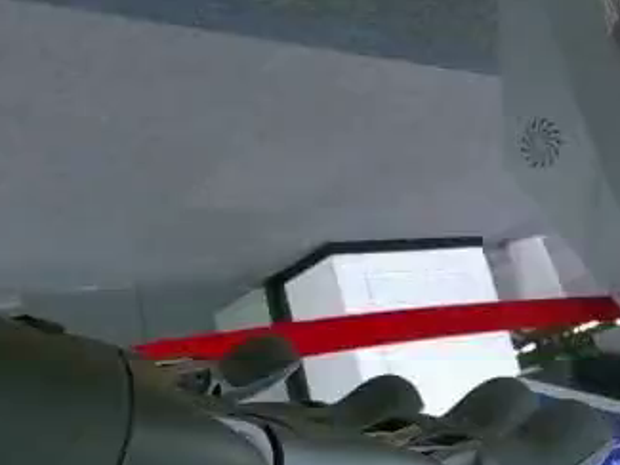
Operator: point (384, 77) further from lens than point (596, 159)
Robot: Yes.
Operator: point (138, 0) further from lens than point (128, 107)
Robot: No.
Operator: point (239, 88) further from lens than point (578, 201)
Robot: Yes.
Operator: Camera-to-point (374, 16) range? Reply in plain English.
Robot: It's 1.90 m away.
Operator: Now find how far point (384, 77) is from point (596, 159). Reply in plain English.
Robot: roughly 0.92 m
